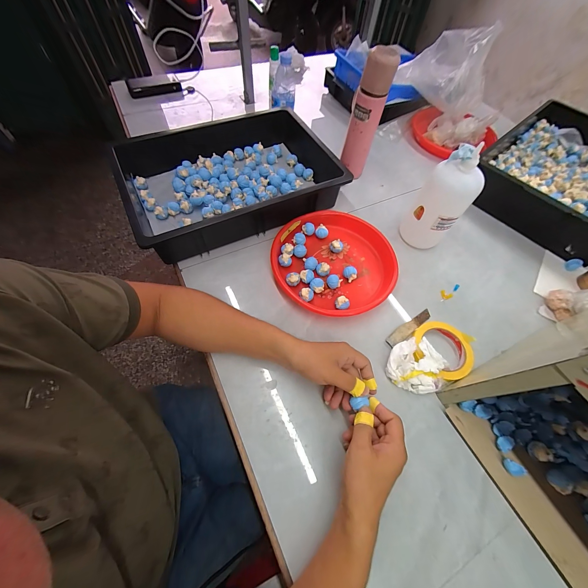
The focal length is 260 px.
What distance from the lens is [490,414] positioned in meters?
0.402

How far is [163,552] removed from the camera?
1.186ft

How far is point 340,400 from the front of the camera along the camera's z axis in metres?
0.389

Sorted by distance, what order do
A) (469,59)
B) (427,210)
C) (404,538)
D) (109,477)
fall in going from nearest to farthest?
1. (109,477)
2. (404,538)
3. (427,210)
4. (469,59)

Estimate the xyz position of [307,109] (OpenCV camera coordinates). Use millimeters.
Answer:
(52, -700, 972)

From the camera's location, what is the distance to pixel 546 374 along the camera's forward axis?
26.2 centimetres

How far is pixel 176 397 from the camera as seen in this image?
1.682 ft

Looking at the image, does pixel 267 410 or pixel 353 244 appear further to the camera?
pixel 353 244

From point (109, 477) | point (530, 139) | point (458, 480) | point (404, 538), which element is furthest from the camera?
point (530, 139)

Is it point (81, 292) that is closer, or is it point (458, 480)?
point (81, 292)

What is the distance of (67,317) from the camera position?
0.288 metres

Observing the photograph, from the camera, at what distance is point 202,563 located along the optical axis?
41.8 centimetres

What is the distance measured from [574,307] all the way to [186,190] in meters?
0.819

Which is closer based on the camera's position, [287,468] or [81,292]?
[81,292]

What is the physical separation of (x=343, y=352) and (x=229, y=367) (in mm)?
195

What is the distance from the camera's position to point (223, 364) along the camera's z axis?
437 mm

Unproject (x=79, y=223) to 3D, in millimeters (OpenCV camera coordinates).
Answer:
(-1181, -390, 1411)

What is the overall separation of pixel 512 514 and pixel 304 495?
290 millimetres

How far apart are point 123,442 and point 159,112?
88.3 cm

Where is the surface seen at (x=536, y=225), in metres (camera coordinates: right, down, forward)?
(0.564, -0.160, 0.595)

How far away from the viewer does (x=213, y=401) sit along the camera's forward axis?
0.510m

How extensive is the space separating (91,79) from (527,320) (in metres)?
2.084

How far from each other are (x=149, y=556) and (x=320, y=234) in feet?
1.935
